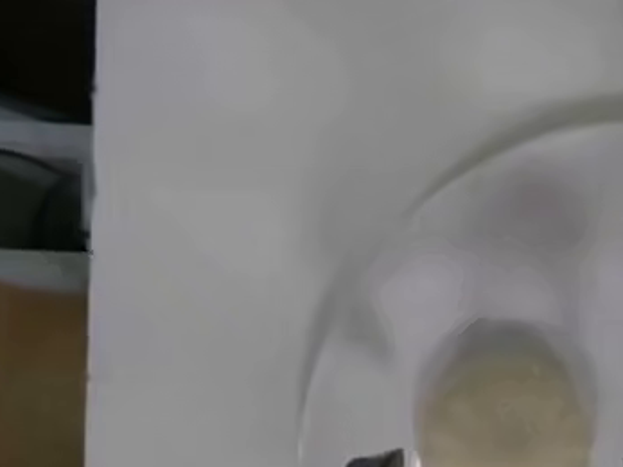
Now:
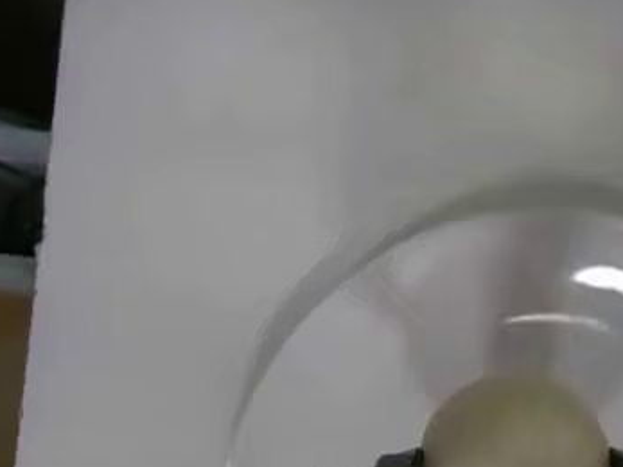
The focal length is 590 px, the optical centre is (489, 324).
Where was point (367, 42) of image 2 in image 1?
out of view
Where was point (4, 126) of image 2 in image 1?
[30, 121]
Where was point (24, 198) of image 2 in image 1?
[55, 192]
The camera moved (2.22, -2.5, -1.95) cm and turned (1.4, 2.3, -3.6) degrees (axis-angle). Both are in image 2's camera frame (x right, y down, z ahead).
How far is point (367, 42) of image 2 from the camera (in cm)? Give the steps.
Match in image 1: out of view, so can't triangulate
Depth by eye ≈ 30.2 cm
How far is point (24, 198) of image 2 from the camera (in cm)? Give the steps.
Match in image 1: (55, 192)
Lens distortion: too large to triangulate
Depth by eye ≈ 77.0 cm
